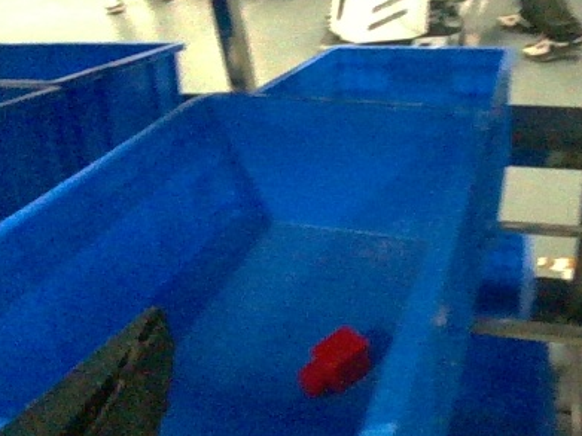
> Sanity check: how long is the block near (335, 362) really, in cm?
~6 centimeters.
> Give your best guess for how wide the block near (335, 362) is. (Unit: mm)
~43 millimeters.
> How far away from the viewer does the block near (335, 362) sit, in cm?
~47 centimeters.
